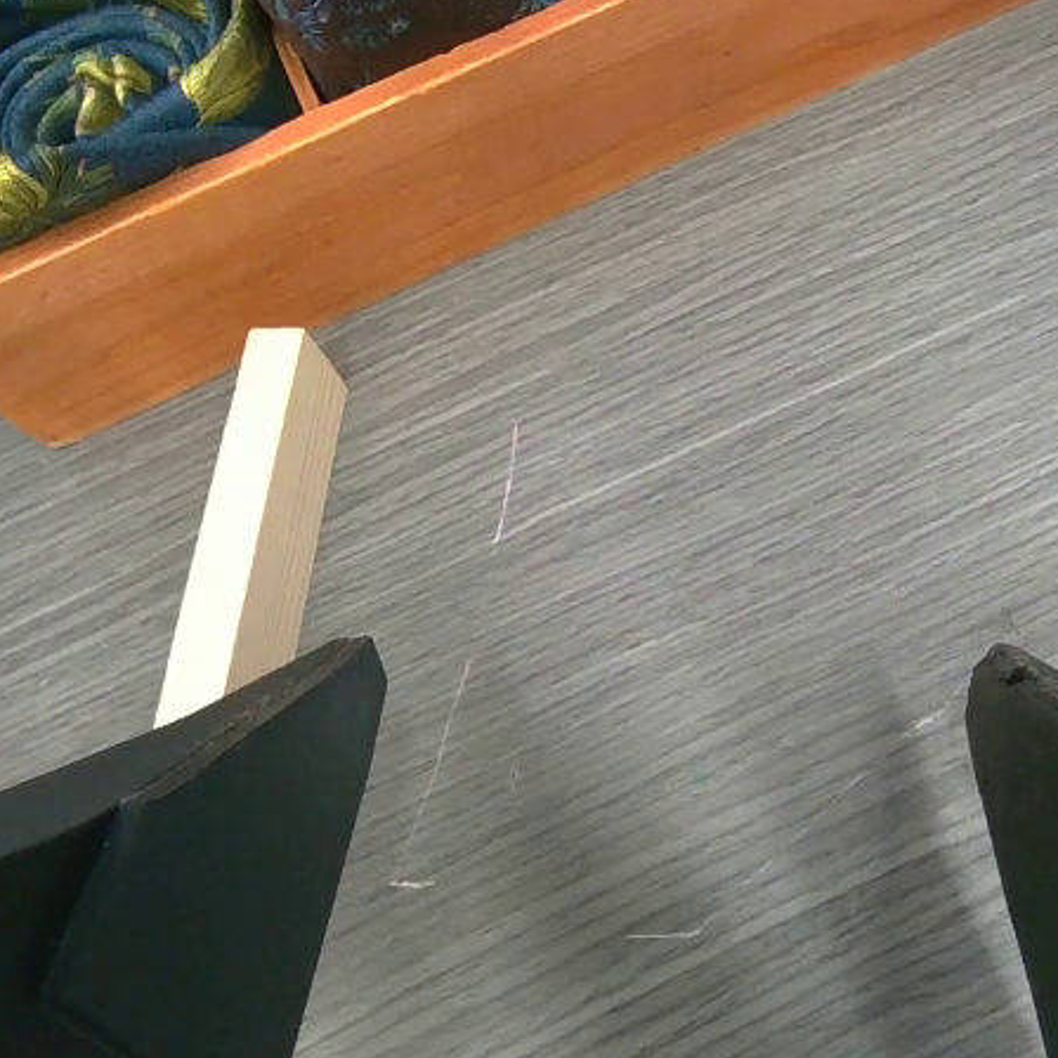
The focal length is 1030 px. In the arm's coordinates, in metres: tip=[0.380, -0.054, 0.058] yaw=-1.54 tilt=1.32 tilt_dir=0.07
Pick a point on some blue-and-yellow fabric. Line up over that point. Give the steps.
Blue-and-yellow fabric: pixel (31, 88)
Going straight down, the gripper lands at: (696, 745)
Gap right in the image ≈ -0.124 m
Gap up in the image ≈ 0.119 m
Image right, in the arm's axes = (cos(yaw), sin(yaw)) = (cos(-1.54), sin(-1.54)) = (0.031, -1.000)
Image up, in the arm's axes = (-sin(yaw), cos(yaw)) = (1.000, 0.031)
Move = gap right × image right + gap up × image up = -0.124 × (0.031, -1.000) + 0.119 × (1.000, 0.031) = (0.115, 0.128) m
Goal = tip + move = (0.380, -0.054) + (0.115, 0.128) = (0.495, 0.074) m
Length of the move = √(0.115² + 0.128²) = 0.172 m
Lined up to begin with (within 0.02 m)? 0.172 ≥ 0.02, so no
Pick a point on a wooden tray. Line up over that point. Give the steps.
Wooden tray: pixel (414, 171)
Going straight down, the gripper lands at: (696, 745)
Gap right in the image ≈ -0.055 m
Gap up in the image ≈ 0.114 m
Image right, in the arm's axes = (cos(yaw), sin(yaw)) = (cos(-1.54), sin(-1.54)) = (0.031, -1.000)
Image up, in the arm's axes = (-sin(yaw), cos(yaw)) = (1.000, 0.031)
Move = gap right × image right + gap up × image up = -0.055 × (0.031, -1.000) + 0.114 × (1.000, 0.031) = (0.112, 0.059) m
Goal = tip + move = (0.380, -0.054) + (0.112, 0.059) = (0.492, 0.005) m
Length of the move = √(0.112² + 0.059²) = 0.127 m
Lined up to begin with (within 0.02 m)? 0.127 ≥ 0.02, so no
